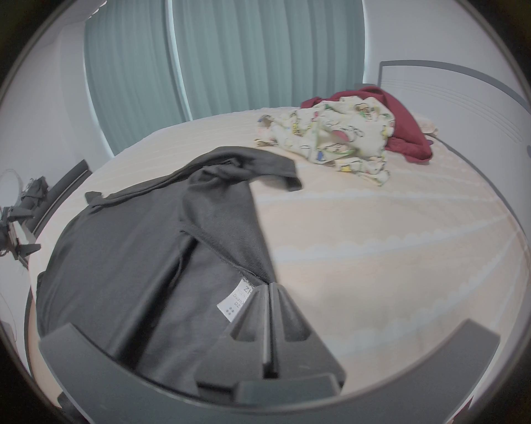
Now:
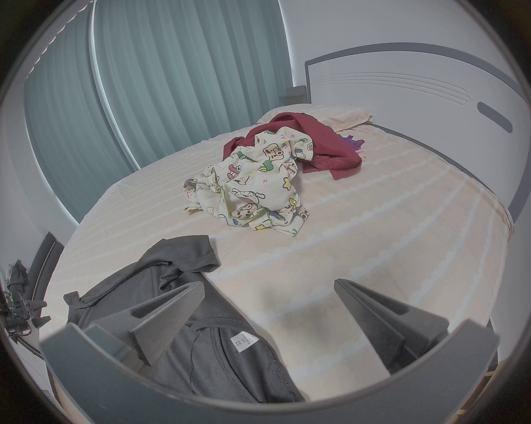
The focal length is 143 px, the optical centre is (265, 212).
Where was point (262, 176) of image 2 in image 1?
[361, 118]
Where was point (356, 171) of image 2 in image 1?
[425, 163]
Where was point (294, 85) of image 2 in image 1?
[364, 82]
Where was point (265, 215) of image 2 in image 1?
[355, 157]
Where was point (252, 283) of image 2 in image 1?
[342, 211]
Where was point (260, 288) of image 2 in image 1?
[351, 218]
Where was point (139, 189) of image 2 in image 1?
[194, 130]
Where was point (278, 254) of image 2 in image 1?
[367, 194]
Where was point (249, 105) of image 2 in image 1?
[315, 89]
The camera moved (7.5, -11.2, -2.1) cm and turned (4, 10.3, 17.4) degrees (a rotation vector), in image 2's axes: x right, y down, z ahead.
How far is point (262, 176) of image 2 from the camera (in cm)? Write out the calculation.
Same point in image 1: (361, 118)
Lens distortion: too large to triangulate
Depth ≈ 22.4 cm
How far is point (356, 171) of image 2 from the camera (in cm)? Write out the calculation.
Same point in image 1: (425, 163)
Lens distortion: too large to triangulate
Depth ≈ 33.4 cm
